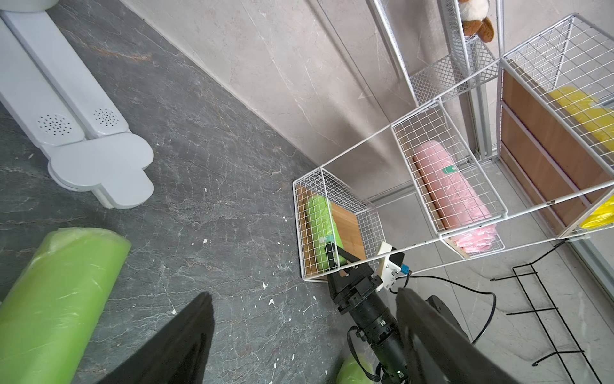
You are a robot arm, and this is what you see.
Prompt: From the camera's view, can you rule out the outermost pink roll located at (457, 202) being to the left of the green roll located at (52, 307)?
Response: yes

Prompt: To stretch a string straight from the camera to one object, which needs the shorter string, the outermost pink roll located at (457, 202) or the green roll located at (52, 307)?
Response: the green roll

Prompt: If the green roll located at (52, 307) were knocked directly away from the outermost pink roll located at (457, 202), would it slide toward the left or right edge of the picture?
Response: left

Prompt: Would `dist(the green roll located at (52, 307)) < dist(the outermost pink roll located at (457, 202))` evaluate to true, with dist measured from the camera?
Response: yes

